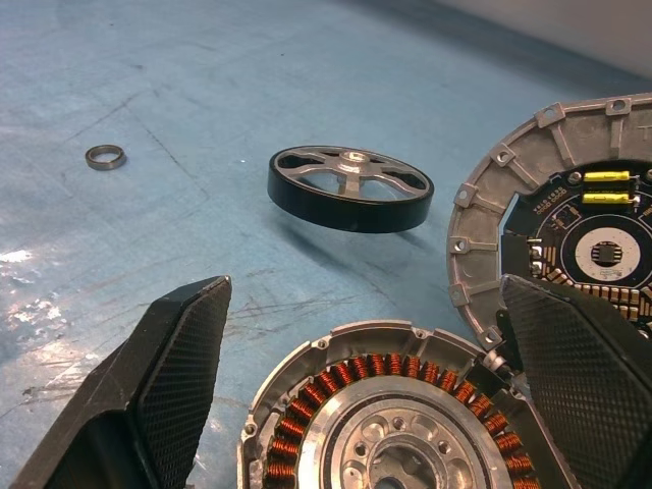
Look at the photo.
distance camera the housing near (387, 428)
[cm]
11.6 centimetres
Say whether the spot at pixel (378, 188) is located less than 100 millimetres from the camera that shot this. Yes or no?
no
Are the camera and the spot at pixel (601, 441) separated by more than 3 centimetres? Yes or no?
yes
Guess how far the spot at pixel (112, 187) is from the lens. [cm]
21.2 centimetres
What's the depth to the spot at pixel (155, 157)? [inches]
9.2 inches
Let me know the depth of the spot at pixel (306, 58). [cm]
36.1 centimetres
